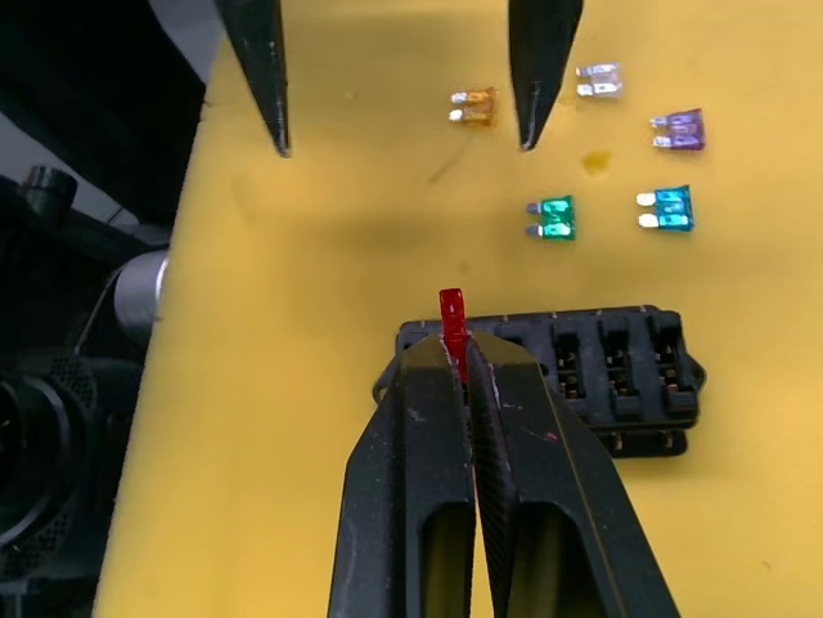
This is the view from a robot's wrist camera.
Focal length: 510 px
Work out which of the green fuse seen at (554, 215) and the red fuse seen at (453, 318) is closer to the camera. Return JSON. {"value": "red fuse"}
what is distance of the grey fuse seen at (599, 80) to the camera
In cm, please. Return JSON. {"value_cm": 22.1}
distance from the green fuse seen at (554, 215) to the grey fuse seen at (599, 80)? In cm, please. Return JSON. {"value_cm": 7.5}
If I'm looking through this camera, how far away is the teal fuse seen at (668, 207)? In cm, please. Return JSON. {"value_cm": 19.1}
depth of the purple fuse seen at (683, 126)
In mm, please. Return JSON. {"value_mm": 203}
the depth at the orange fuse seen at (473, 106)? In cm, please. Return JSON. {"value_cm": 22.4}
